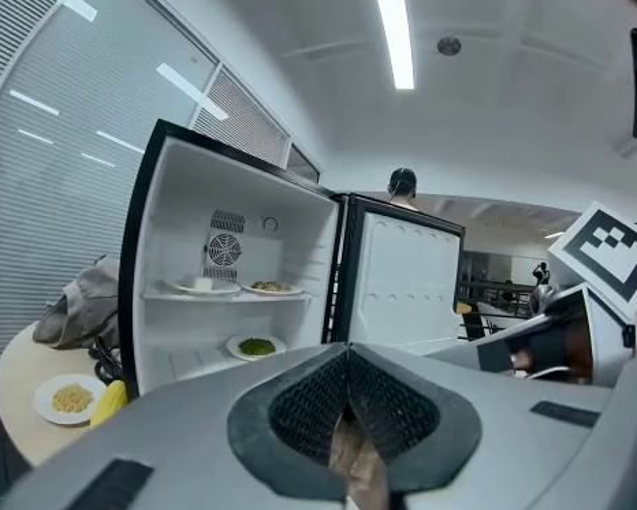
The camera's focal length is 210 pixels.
Please determine whether the surface at (395, 327) is closer to the camera than the surface at (443, 149). Reply YES or NO. -> YES
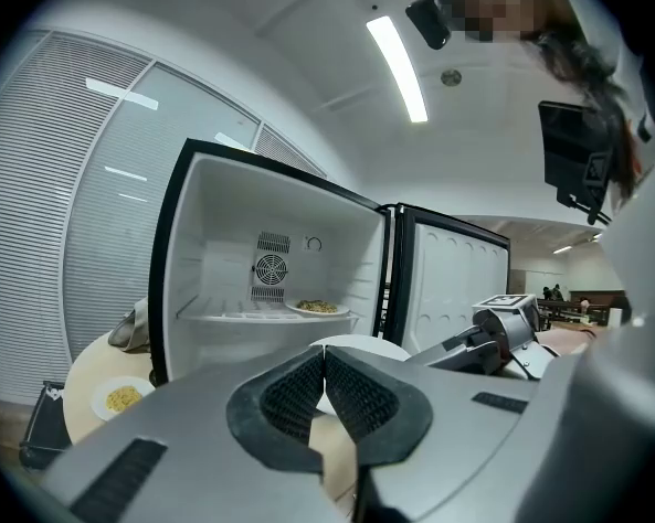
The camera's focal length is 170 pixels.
Please determine whether the surface at (298, 243) is closer to the camera than the surface at (358, 392). Reply YES or NO. -> NO
